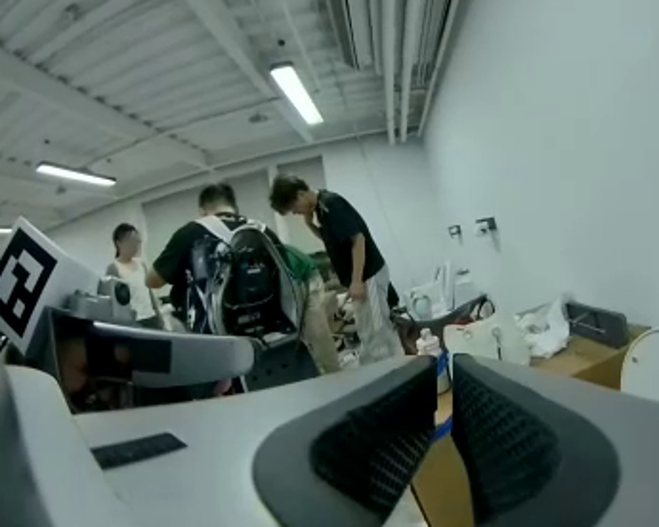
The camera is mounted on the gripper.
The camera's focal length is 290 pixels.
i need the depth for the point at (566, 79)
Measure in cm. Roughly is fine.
Roughly 66 cm.
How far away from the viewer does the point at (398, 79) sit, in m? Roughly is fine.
2.46 m from the camera.
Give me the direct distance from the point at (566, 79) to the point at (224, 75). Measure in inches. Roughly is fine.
Looks like 114 in.
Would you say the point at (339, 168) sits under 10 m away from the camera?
Yes.
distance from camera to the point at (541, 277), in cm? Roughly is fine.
127 cm.
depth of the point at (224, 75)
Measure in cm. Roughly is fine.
I'd say 255 cm.
